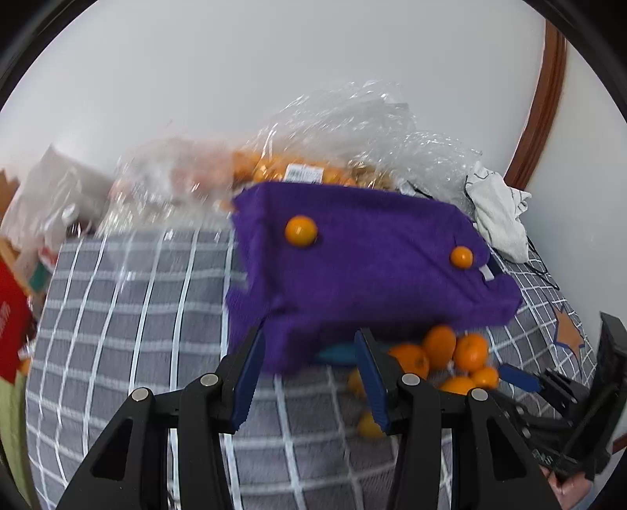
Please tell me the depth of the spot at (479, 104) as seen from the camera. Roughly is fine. 35 centimeters
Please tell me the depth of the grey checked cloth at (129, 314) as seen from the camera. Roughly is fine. 18 centimeters
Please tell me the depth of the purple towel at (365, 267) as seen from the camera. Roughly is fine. 27 centimeters
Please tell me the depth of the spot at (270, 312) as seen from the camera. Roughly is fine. 17 centimeters
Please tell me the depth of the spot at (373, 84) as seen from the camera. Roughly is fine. 33 centimeters
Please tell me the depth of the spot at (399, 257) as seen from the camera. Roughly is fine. 29 centimeters
